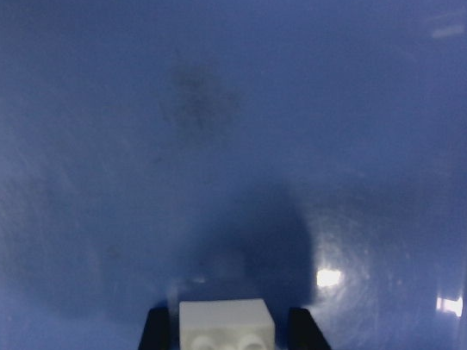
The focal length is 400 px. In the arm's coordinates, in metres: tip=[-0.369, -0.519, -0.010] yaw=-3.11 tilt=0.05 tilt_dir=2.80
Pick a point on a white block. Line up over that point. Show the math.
White block: pixel (227, 318)
Spot straight below the gripper: (232, 327)
Error right in the image: about -0.004 m
Error up in the image: about 0.013 m
Image right, in the arm's axes = (cos(yaw), sin(yaw)) = (cos(-3.11), sin(-3.11)) = (-1.000, -0.032)
Image up, in the arm's axes = (-sin(yaw), cos(yaw)) = (0.032, -1.000)
Move = error right * image right + error up * image up = -0.004 * (-1.000, -0.032) + 0.013 * (0.032, -1.000) = (0.004, -0.013) m
Target = tip + move = (-0.369, -0.519) + (0.004, -0.013) = (-0.365, -0.532) m
Length of the move = sqrt(0.004^2 + (-0.013)^2) = 0.014 m
Lined up before moving (within 0.02 m)? 0.014 < 0.02, so yes
